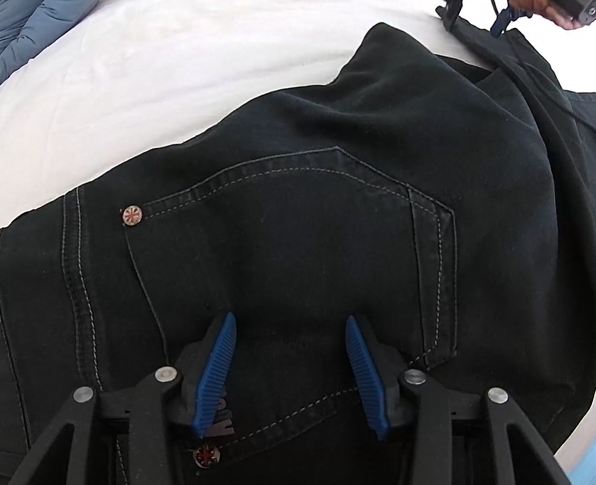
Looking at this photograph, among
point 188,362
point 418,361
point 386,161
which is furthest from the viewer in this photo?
point 386,161

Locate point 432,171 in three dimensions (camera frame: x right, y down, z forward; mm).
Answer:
(67, -35, 133)

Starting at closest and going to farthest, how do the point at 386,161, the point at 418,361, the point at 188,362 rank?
the point at 188,362 → the point at 418,361 → the point at 386,161

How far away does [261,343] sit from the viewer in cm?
11.3

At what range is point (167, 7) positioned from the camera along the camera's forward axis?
34.6cm

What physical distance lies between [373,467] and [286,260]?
3.75 inches

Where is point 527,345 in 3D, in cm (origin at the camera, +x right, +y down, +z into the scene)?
(10.6, 4.7, 10.0)

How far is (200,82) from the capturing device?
0.21 m

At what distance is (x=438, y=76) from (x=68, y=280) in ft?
0.78

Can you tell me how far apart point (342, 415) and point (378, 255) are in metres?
0.07

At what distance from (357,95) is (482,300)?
13.1 centimetres

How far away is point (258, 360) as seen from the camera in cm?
11.0

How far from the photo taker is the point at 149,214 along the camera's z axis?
129 millimetres

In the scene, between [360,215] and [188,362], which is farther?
[360,215]

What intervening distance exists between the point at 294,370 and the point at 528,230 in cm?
13.0

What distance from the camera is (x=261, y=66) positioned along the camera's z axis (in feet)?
0.71

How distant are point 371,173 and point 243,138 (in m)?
0.07

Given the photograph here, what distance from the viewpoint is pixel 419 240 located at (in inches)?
4.79

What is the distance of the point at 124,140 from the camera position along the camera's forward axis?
0.17m

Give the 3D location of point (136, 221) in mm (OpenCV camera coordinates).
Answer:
(-78, -10, 127)

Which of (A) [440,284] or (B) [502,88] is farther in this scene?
(B) [502,88]

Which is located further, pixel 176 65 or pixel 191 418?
pixel 176 65

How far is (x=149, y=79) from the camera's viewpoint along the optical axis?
0.21 m
